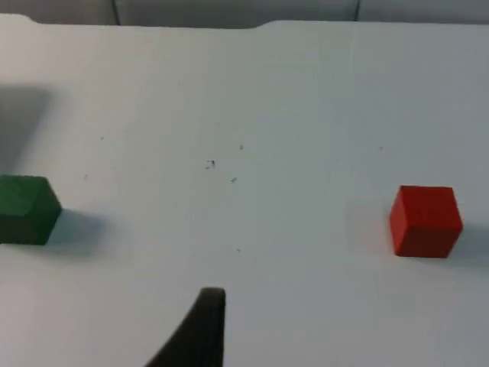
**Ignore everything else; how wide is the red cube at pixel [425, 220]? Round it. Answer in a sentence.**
The width of the red cube at pixel [425, 220] is 0.07 m.

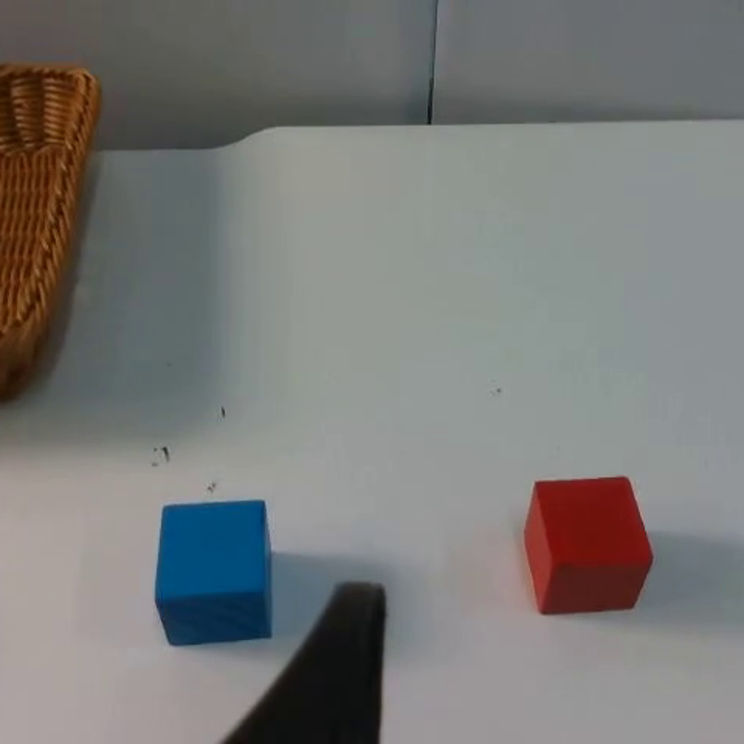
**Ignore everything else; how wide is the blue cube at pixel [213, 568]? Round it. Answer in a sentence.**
The width of the blue cube at pixel [213, 568] is 0.05 m.

